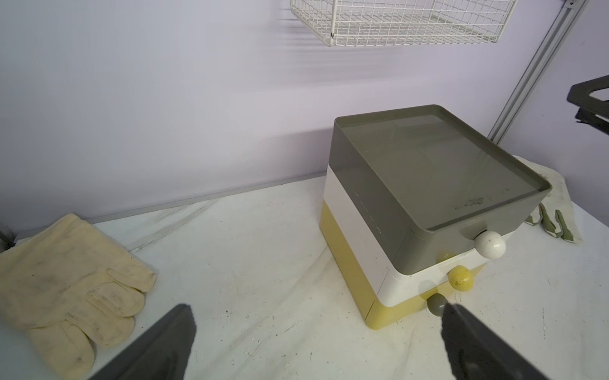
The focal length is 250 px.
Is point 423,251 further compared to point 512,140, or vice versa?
point 512,140

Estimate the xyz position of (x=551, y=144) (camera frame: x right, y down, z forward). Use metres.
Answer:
(0.684, -0.119, 0.655)

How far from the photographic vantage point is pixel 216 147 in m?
0.500

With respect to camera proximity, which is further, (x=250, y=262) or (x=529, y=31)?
(x=529, y=31)

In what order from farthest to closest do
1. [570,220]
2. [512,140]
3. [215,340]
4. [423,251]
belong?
[512,140]
[570,220]
[215,340]
[423,251]

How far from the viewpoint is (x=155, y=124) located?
43.7 cm

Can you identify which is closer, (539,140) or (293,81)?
(293,81)

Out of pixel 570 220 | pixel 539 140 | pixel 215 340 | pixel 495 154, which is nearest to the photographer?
pixel 495 154

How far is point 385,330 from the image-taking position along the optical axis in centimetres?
37.8

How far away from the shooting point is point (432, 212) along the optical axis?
0.830 feet

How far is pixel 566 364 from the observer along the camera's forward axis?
14.01 inches

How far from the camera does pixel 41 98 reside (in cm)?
36.7

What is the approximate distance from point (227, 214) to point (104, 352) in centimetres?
24.0

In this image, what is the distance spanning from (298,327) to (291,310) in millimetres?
24

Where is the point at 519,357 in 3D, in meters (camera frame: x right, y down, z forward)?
(0.058, 0.042, 0.067)

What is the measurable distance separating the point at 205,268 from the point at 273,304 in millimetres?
126

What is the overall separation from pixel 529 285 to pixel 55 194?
83.3 centimetres

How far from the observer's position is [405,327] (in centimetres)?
38.2

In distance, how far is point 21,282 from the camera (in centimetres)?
39.5

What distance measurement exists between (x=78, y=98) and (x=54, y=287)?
0.832ft

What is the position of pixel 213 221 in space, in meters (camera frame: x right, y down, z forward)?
(-0.169, 0.054, 0.495)

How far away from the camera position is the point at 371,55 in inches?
18.91

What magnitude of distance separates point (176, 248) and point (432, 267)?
39.8 centimetres
